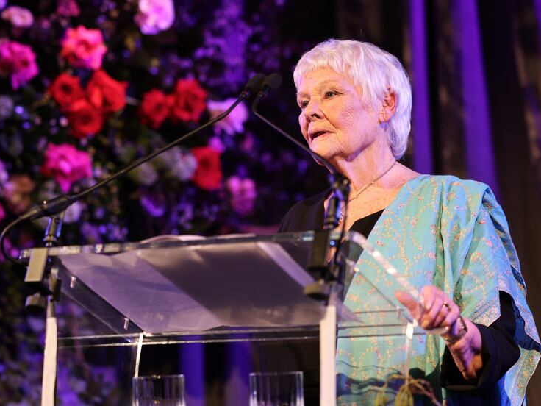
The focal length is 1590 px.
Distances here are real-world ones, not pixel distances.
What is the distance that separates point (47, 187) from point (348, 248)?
8.57ft

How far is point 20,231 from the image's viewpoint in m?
4.49

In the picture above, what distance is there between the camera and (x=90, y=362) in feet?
7.86

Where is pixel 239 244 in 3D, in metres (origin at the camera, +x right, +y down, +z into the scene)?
(-0.04, 0.05, 1.97)

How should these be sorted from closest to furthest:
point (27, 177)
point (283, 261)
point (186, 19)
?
1. point (283, 261)
2. point (27, 177)
3. point (186, 19)

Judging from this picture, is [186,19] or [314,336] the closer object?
[314,336]

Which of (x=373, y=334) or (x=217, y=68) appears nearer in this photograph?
(x=373, y=334)

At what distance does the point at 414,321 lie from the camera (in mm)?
2135

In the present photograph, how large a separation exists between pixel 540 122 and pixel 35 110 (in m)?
1.48

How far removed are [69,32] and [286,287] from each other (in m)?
2.68

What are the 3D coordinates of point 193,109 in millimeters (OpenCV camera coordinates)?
(-231, -282, 4770)

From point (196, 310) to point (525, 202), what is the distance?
254 cm

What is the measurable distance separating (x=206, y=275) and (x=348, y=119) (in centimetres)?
121

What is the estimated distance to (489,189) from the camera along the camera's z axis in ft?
9.64

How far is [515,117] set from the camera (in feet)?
15.7

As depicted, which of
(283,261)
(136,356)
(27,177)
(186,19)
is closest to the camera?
(283,261)

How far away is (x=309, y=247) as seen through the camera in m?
1.96

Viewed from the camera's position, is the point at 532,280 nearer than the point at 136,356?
No

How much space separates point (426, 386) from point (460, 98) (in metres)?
2.59

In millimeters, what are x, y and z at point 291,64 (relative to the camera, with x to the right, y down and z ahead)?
(73, -482, 5512)

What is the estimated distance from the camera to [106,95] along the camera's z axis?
15.1 feet

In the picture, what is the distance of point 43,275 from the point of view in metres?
2.12

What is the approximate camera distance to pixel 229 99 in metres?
5.24
